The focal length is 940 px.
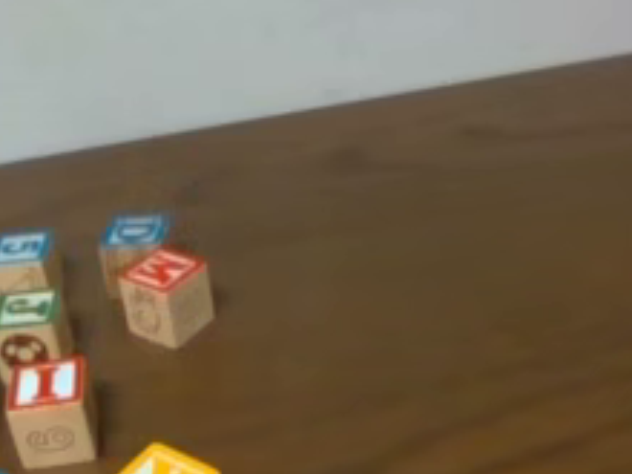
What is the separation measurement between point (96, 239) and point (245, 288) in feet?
0.343

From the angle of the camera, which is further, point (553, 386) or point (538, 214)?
point (538, 214)

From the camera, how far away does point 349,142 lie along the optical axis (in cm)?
58.5

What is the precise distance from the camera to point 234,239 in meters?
0.495

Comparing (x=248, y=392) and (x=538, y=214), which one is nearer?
(x=248, y=392)

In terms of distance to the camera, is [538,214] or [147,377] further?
[538,214]

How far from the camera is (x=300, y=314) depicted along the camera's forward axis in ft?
1.410

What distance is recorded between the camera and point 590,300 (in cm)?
42.7

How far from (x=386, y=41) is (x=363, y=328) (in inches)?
10.46

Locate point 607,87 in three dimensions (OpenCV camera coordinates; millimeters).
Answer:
(169, -89, 620)

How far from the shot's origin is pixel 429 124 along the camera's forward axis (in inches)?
23.41

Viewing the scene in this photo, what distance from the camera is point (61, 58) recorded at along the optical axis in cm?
58.4

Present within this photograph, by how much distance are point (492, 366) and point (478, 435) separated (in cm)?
4.2

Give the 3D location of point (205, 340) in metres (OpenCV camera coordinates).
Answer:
(-0.050, 0.046, 0.418)

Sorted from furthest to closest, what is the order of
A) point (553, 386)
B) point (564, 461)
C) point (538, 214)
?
point (538, 214)
point (553, 386)
point (564, 461)

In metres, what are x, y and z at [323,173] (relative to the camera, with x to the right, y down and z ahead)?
(0.001, -0.036, 0.549)

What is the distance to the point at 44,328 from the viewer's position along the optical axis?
1.259 ft

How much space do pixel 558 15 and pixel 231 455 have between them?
0.406 m

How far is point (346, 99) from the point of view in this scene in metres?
0.638

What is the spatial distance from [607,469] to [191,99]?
1.212 ft

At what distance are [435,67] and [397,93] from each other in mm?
28

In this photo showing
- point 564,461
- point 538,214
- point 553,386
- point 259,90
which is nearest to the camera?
point 564,461

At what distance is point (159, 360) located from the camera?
40.7 cm
